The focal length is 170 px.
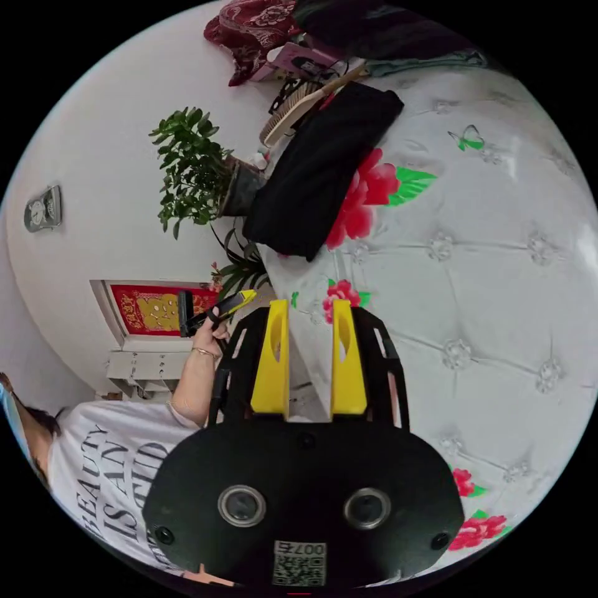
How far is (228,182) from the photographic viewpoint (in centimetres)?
40.2

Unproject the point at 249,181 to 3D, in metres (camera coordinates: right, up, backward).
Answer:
(-0.140, 0.339, -0.402)

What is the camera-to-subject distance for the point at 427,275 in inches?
5.43

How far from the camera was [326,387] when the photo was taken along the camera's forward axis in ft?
0.808

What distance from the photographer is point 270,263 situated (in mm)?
445

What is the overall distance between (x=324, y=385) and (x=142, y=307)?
153.7 centimetres

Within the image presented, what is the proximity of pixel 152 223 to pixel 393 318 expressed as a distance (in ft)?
3.496

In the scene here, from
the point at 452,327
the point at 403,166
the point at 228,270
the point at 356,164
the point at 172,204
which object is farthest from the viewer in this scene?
the point at 228,270

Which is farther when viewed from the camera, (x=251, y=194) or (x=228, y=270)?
(x=228, y=270)

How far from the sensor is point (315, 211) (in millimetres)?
252

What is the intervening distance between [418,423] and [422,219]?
204 millimetres

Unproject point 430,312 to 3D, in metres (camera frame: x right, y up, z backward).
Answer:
(0.120, -0.007, -0.135)

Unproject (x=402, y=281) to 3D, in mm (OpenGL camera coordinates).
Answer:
(105, 24, -162)

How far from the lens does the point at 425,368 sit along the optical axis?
133 millimetres

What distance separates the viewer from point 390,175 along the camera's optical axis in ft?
0.530

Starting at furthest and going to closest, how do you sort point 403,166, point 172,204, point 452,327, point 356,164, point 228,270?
point 228,270 > point 172,204 > point 356,164 > point 403,166 > point 452,327

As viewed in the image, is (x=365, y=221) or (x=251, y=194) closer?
(x=365, y=221)

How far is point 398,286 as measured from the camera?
16.5 centimetres

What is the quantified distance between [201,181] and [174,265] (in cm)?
69.0

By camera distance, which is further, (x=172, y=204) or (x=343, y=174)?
(x=172, y=204)

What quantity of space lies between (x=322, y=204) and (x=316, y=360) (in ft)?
0.798

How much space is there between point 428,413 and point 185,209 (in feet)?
1.960

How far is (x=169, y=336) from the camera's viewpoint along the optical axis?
1.321m
